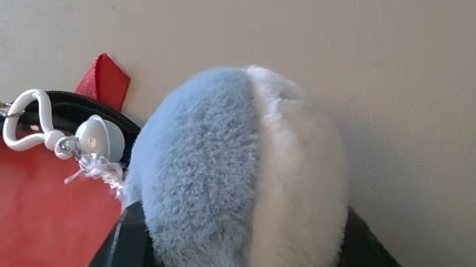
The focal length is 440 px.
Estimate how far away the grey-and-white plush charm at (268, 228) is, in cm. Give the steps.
Real size: about 4.5 cm
Edge pixels: (144, 208), (342, 241)
Size in the image = sqrt((342 - 144)^2 + (241 - 208)^2) = 201 px
Distance = focal length * real size / size in the image = 440 * 4.5 / 201 = 9.9 cm
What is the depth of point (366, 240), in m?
0.096
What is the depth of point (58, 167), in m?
0.197
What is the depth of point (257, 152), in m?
0.092
